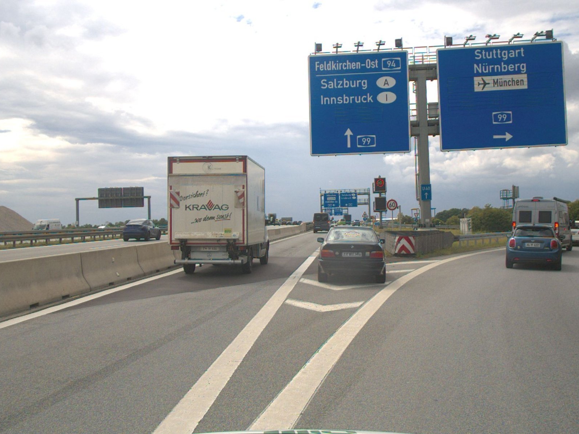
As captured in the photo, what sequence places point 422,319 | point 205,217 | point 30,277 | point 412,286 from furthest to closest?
point 205,217 > point 412,286 > point 30,277 > point 422,319

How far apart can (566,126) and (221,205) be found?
25.5 meters

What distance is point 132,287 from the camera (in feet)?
44.1

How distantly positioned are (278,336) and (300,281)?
21.6ft

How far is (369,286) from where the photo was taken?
13.4 m

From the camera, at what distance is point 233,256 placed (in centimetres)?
1537

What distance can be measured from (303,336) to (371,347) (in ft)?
3.46

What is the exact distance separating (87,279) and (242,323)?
17.7ft

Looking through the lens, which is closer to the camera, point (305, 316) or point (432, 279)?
point (305, 316)

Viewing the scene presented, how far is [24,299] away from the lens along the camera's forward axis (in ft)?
33.1

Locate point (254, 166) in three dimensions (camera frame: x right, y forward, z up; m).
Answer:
(-1.00, 16.67, 1.39)

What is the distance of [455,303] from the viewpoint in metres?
10.7

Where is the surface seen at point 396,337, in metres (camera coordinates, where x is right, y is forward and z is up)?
(1.41, 7.75, -1.52)

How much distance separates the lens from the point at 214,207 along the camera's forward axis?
15.1 metres

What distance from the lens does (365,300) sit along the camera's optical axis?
11254mm

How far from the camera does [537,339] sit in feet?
25.1

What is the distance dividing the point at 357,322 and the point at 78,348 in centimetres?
399

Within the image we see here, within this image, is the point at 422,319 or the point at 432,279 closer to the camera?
the point at 422,319

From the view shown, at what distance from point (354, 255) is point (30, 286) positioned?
7026 mm

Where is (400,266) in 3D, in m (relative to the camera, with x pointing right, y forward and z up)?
(3.69, 19.45, -1.56)

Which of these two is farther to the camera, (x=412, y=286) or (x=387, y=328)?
(x=412, y=286)

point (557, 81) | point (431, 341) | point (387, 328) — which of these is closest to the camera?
point (431, 341)

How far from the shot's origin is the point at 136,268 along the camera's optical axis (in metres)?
15.7
